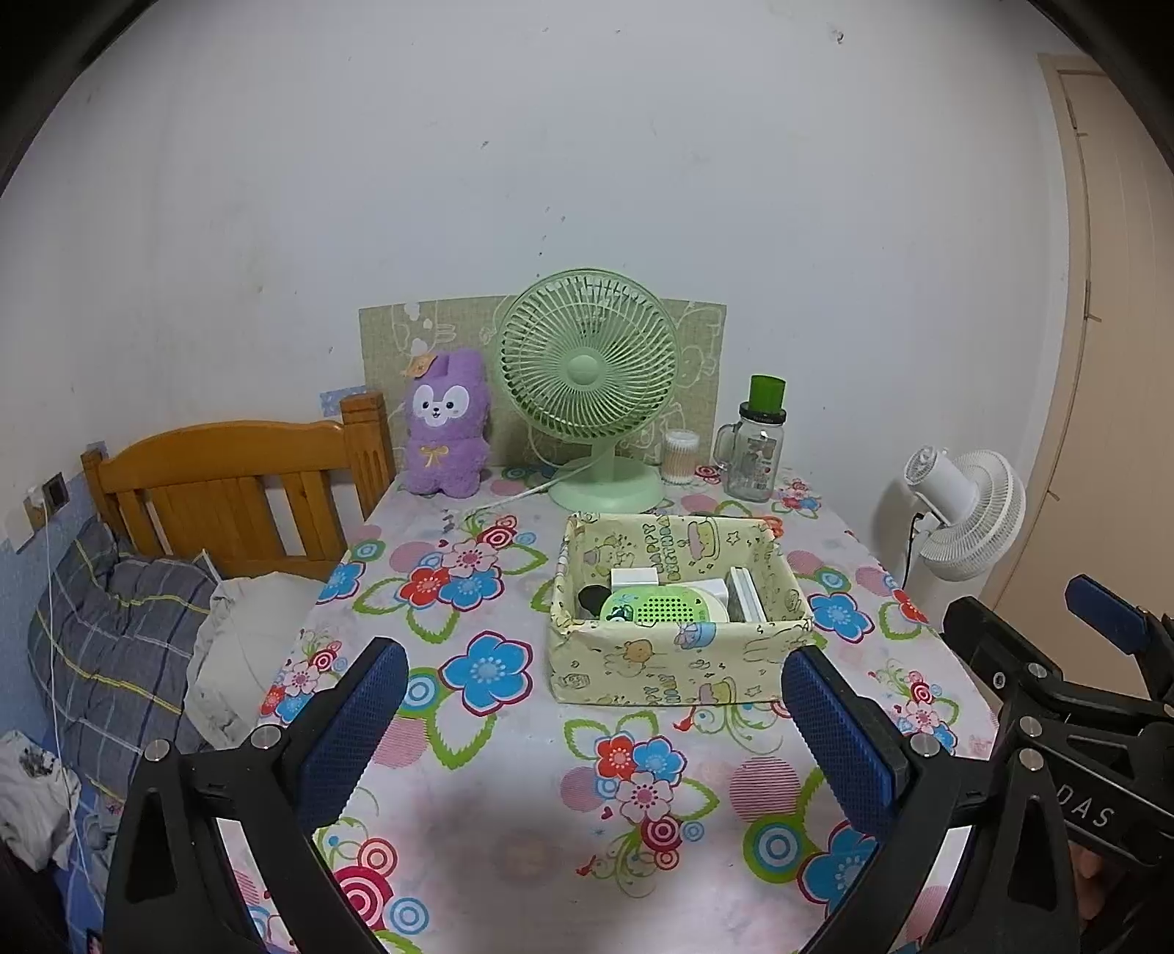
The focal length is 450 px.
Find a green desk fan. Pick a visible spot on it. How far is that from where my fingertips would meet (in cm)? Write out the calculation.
Where the fingertips would meet: at (590, 630), depth ≈ 13.1 cm
Green desk fan: at (585, 349), depth ≈ 46.7 cm
Ahead = object depth - fingertip depth = 46.7 - 13.1 = 33.6 cm
Right of the fingertips ≈ -0.7 cm
Down from the fingertips ≈ -21.1 cm
Distance = sqrt(ahead^2 + right^2 + down^2) = sqrt(33.6^2 + (-0.7)^2 + (-21.1)^2) = 39.7 cm
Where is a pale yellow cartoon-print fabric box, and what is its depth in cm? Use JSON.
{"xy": [601, 664], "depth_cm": 31.7}
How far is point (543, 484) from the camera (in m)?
0.67
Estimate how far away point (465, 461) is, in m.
0.64
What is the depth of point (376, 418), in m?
0.65
